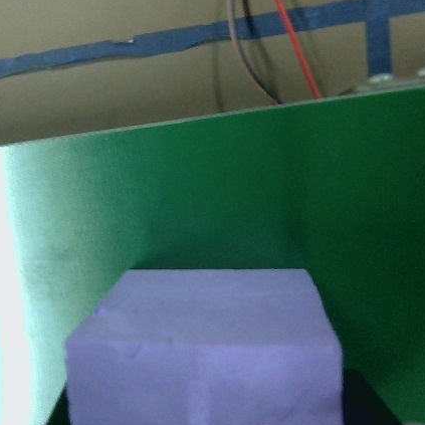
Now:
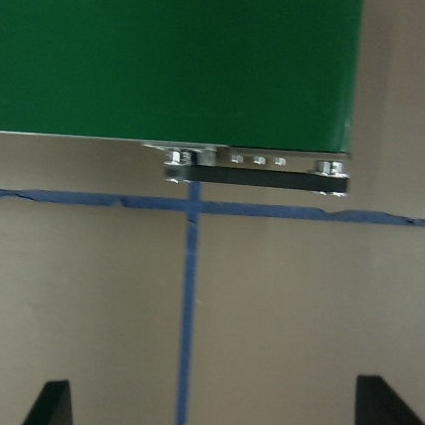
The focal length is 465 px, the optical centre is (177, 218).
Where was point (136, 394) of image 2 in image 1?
out of view
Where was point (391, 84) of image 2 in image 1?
out of view
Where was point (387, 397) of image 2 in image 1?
on the gripper
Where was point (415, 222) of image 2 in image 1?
out of view
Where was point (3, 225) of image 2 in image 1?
out of view
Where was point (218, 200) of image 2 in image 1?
out of view
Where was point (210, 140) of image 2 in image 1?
out of view
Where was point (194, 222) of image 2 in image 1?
out of view
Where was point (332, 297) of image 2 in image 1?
out of view
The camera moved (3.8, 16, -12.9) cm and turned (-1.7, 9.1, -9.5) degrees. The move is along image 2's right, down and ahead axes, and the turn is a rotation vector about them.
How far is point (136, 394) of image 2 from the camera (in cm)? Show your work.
In image 1: out of view, so can't triangulate
Estimated depth ≈ 40.7 cm
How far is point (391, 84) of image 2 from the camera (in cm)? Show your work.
In image 1: out of view, so can't triangulate
Estimated depth ≈ 36.3 cm
